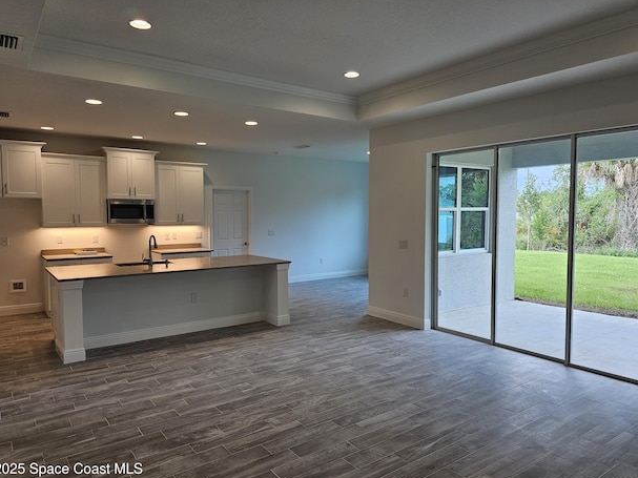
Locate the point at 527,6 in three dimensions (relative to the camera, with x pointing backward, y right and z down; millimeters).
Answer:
(-3160, 1484, -1656)

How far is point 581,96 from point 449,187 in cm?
186

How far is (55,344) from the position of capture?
497 centimetres

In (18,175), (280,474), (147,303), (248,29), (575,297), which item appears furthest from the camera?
(18,175)

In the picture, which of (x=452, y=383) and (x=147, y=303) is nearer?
(x=452, y=383)

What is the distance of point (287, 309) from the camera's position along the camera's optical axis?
5.89 meters

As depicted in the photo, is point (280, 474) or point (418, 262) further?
point (418, 262)

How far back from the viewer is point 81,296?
4477mm

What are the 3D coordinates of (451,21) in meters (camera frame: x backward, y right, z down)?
(-3.40, 1.02, -1.67)

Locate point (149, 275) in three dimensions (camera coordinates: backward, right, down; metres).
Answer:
(-4.91, -1.88, 0.41)

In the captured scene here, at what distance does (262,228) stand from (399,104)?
4.67 meters

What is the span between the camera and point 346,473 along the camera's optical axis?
2543 millimetres

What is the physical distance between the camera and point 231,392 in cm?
368

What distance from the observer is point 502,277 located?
16.3ft

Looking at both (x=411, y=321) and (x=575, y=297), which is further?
(x=411, y=321)

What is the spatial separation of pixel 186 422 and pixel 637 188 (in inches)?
166

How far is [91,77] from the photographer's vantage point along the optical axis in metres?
3.95

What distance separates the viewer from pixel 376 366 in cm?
431

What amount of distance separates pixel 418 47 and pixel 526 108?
1.41m

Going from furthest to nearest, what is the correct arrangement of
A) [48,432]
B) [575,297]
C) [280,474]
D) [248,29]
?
[575,297] > [248,29] > [48,432] > [280,474]

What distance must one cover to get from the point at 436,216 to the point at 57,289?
14.4 feet

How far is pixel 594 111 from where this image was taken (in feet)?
13.1

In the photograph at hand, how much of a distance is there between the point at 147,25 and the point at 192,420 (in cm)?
303
